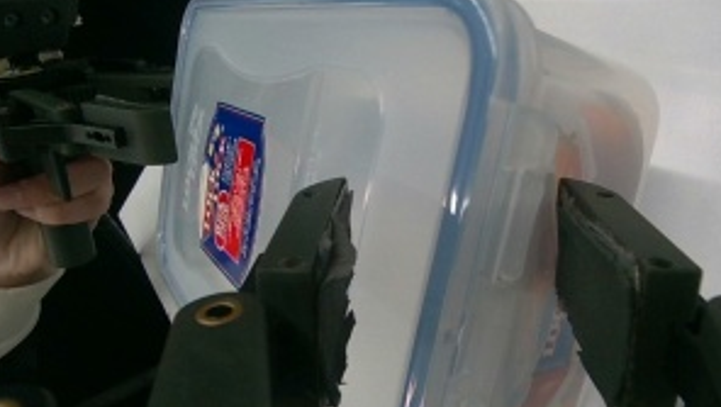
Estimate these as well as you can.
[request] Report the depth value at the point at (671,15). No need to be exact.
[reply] 17 centimetres
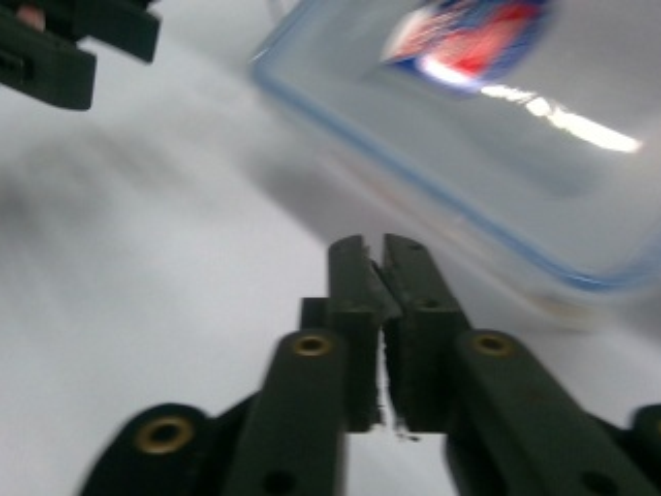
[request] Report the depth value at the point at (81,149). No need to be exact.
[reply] 32 centimetres
